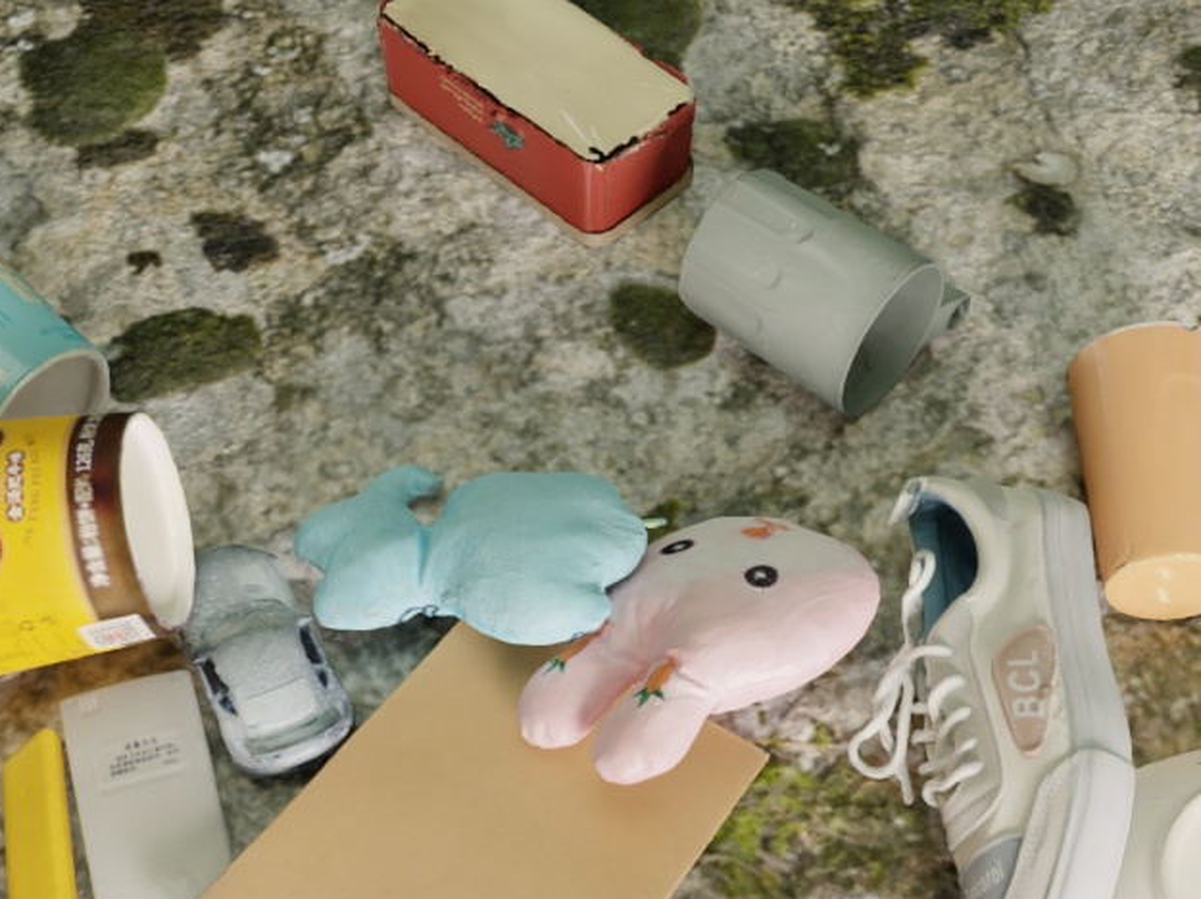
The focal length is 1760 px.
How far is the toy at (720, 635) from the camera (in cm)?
74.4
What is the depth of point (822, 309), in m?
0.829
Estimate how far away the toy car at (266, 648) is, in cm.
75.5
